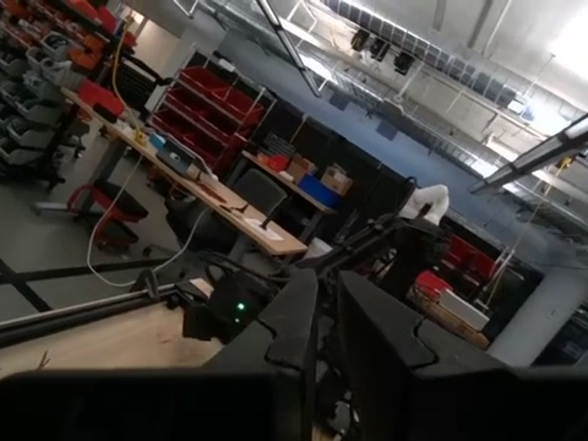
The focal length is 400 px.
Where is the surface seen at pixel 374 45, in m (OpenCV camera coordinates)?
(0.892, -1.941, 4.411)

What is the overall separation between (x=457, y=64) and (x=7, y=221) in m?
3.73

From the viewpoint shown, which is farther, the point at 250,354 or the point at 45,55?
the point at 45,55

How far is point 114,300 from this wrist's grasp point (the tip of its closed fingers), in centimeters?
66.2

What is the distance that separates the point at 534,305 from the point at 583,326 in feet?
1.91

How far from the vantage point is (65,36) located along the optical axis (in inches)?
114.61

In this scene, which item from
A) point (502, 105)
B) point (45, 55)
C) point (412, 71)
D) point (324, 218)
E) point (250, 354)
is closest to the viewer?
point (250, 354)

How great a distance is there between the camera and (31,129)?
2.96 metres

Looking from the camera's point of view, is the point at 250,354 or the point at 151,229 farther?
the point at 151,229

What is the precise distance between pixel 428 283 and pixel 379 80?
9.411 ft

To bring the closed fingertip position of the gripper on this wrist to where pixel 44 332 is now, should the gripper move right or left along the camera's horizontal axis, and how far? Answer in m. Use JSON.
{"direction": "left", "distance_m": 0.344}

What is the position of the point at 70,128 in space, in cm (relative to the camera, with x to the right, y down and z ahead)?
(-182.3, -75.4, 321.2)

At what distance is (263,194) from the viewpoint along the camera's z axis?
120.08 inches

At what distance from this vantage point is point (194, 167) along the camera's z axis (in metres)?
2.52

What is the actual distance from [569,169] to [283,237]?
2984 millimetres

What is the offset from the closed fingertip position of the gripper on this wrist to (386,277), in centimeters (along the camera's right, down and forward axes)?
(15.2, 8.0, 58.3)

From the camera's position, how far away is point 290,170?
16.057 ft

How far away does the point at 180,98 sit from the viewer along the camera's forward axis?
526.9cm

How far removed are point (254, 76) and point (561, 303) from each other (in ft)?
15.91

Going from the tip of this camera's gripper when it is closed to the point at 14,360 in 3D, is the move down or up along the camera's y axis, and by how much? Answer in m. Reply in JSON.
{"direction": "down", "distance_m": 0.145}

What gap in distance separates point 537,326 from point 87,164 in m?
5.33

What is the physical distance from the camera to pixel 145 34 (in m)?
5.29

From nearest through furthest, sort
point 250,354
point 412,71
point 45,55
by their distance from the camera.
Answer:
point 250,354 → point 45,55 → point 412,71

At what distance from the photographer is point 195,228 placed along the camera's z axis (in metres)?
2.88

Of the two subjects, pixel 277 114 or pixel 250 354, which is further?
pixel 277 114

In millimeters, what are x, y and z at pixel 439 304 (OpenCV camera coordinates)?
(869, 503, 2366)

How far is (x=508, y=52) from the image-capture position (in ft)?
10.84
